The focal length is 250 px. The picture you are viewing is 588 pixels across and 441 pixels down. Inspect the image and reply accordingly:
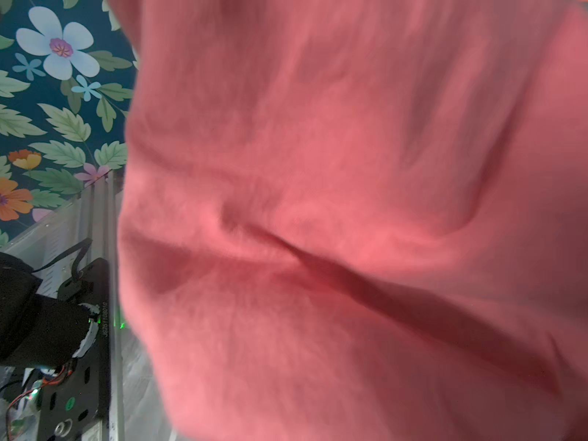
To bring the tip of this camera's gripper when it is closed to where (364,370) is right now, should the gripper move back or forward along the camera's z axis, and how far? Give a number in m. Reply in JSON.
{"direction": "back", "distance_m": 0.020}

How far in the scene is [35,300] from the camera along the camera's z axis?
273 mm

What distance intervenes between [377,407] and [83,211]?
58.9cm

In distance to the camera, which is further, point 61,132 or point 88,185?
point 88,185

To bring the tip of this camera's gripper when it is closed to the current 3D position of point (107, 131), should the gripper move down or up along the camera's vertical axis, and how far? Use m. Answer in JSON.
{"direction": "up", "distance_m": 0.205}

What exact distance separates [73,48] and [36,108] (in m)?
0.113

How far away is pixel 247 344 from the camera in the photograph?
86 mm

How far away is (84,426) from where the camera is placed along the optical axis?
25.4 cm

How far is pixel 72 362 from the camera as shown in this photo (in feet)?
0.961

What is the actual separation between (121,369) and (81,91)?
1.383ft

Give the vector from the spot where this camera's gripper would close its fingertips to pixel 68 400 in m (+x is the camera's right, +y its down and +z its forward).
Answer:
(-0.234, 0.123, 0.178)

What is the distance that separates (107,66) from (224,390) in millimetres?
539

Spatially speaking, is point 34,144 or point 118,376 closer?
point 118,376

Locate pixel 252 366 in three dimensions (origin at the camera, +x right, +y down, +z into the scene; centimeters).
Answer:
(-1.2, 4.2, 7.8)

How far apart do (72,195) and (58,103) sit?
17.3 centimetres

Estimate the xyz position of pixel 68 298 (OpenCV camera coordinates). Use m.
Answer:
(-0.293, 0.094, 0.346)

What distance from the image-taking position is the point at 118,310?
327 mm

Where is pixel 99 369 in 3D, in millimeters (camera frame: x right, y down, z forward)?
(-205, 147, 281)

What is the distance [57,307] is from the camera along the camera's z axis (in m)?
0.287

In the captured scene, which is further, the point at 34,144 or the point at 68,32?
the point at 34,144

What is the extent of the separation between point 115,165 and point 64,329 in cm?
34.2

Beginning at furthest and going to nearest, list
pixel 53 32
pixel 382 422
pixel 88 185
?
pixel 88 185 > pixel 53 32 > pixel 382 422

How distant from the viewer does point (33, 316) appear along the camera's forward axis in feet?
0.869

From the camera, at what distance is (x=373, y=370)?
76 millimetres

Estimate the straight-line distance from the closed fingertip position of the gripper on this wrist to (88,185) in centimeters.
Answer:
61.1

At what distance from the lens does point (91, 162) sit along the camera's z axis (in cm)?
50.5

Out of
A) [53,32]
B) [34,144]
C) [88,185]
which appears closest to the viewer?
[53,32]
